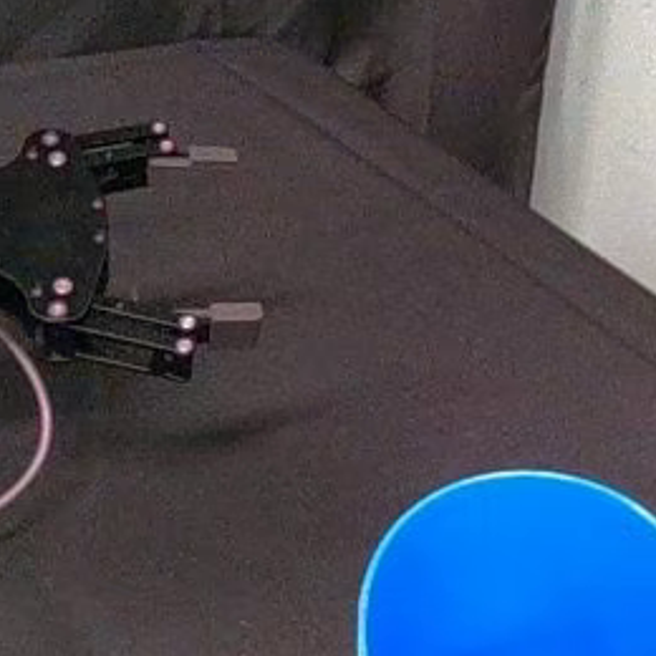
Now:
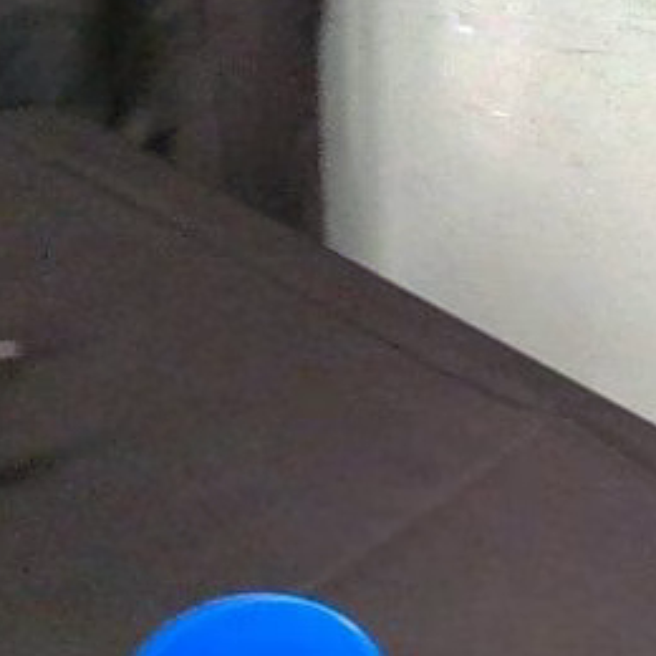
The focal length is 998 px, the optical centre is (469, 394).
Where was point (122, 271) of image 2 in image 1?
[341, 224]
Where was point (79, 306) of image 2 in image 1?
[297, 257]
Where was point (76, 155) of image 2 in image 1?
[297, 94]
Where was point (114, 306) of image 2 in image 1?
[333, 261]
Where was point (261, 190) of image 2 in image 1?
[468, 147]
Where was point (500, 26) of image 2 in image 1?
out of view
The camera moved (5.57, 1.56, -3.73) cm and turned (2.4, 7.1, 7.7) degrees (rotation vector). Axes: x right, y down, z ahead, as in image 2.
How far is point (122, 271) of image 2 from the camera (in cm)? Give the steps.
Match in image 1: (341, 224)
Lens distortion: small
With the camera's turn undone = (341, 224) rotated by (-2.4, -7.1, -7.7) degrees = (195, 290)
Shift in x = 195 - 122 = 73 px
Pixels from centre = 195 - 469 = -274 px
Depth = (focal length * move right - pixels from centre * move ahead) / shift = (998 * 5.57 - (-274) * (-3.73)) / 73 = (5558.86 - 1022.02) / 73 = 4536.84 / 73 = 62.1 cm
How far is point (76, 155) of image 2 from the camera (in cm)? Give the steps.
Match in image 1: (297, 94)
Lens distortion: small
With the camera's turn undone = (297, 94) rotated by (-2.4, -7.1, -7.7) degrees = (132, 165)
Shift in x = 132 - 76 = 56 px
Pixels from centre = 132 - 469 = -337 px
Depth = (focal length * move right - pixels from centre * move ahead) / shift = (998 * 5.57 - (-337) * (-3.73)) / 56 = (5558.86 - 1257.01) / 56 = 4301.85 / 56 = 76.8 cm
